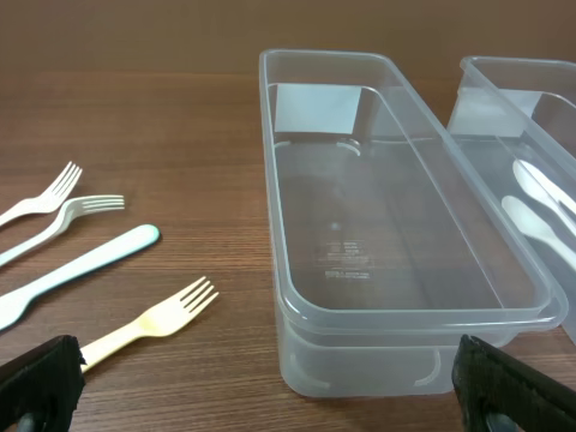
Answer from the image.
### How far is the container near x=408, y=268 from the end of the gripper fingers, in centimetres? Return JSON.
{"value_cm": 24.6}

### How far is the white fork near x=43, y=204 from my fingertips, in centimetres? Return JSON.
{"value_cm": 31.5}

